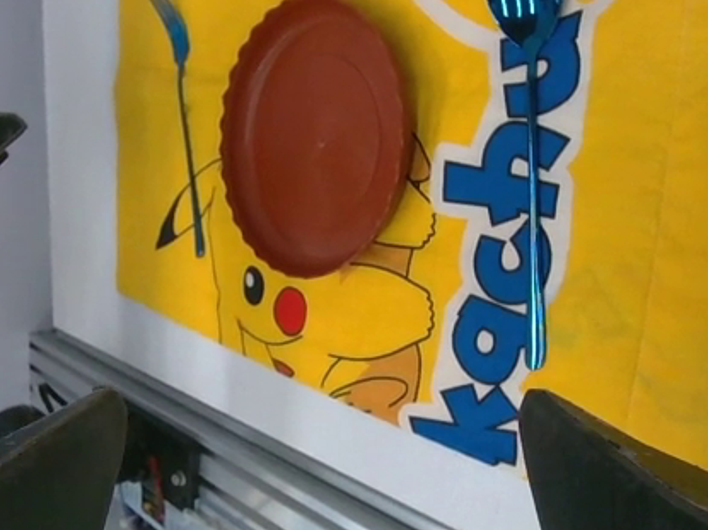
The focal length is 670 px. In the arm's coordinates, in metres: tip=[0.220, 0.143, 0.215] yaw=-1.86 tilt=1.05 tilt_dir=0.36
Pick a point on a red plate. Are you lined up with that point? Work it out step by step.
Red plate: pixel (318, 133)
Where the gripper would land if lowered vertically: (663, 324)
Error right in the picture ~ -0.217 m
Error up in the picture ~ 0.101 m
Picture right, in the arm's axes = (cos(yaw), sin(yaw)) = (cos(-1.86), sin(-1.86)) = (-0.285, -0.958)
Picture up, in the arm's axes = (-sin(yaw), cos(yaw)) = (0.958, -0.285)
Move = error right * picture right + error up * picture up = -0.217 * (-0.285, -0.958) + 0.101 * (0.958, -0.285) = (0.159, 0.179) m
Target = tip + move = (0.220, 0.143) + (0.159, 0.179) = (0.379, 0.322) m
Distance to move = sqrt(0.159**2 + 0.179**2) = 0.239 m
Lined up (within 0.02 m)? 0.239 >= 0.02, so no
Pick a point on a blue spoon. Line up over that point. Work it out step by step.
Blue spoon: pixel (534, 184)
Where the gripper would land if lowered vertically: (663, 324)
Error right in the picture ~ -0.063 m
Error up in the picture ~ 0.062 m
Picture right, in the arm's axes = (cos(yaw), sin(yaw)) = (cos(-1.86), sin(-1.86)) = (-0.285, -0.958)
Picture up, in the arm's axes = (-sin(yaw), cos(yaw)) = (0.958, -0.285)
Move = error right * picture right + error up * picture up = -0.063 * (-0.285, -0.958) + 0.062 * (0.958, -0.285) = (0.077, 0.043) m
Target = tip + move = (0.220, 0.143) + (0.077, 0.043) = (0.297, 0.186) m
Distance to move = sqrt(0.077**2 + 0.043**2) = 0.088 m
Lined up before the move (within 0.02 m)? 0.088 >= 0.02, so no
